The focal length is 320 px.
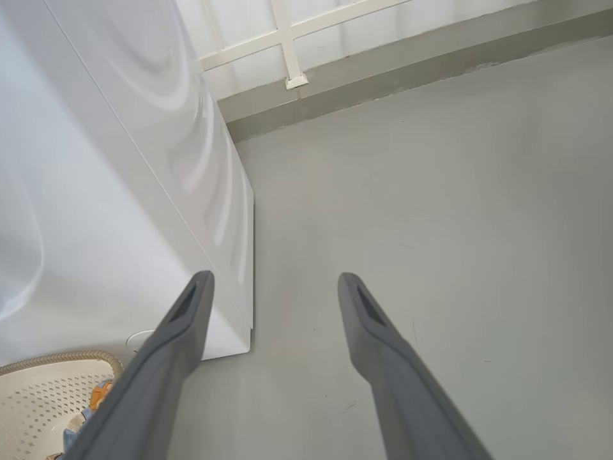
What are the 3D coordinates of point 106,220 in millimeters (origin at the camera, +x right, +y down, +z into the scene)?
(-176, -8, 258)

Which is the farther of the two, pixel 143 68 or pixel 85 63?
pixel 143 68

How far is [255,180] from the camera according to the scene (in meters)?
0.798

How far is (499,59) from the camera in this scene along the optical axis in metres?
0.907

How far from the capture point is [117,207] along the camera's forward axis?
0.251 meters

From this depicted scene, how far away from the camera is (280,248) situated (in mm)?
607

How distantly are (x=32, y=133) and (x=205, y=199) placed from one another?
0.721 feet

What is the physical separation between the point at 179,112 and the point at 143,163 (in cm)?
14.6

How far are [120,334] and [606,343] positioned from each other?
0.573 m

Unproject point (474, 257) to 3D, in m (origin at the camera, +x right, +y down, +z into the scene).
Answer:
(0.246, 0.041, 0.499)

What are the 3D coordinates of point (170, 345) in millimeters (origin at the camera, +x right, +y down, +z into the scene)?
(-33, 28, 73)

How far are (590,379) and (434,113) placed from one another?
639 millimetres

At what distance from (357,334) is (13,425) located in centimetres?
59.4

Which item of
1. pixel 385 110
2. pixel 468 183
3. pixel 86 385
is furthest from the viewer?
pixel 385 110

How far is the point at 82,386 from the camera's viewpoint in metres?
0.407

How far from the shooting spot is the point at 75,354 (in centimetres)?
37.4

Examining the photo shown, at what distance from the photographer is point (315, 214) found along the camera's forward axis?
2.146 feet

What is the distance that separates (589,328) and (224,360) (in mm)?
463

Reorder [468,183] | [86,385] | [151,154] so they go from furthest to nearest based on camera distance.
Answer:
[468,183]
[86,385]
[151,154]

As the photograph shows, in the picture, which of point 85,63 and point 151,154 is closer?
point 85,63

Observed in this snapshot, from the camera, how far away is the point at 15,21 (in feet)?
0.533

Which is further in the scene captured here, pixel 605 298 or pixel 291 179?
pixel 291 179

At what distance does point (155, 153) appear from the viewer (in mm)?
300
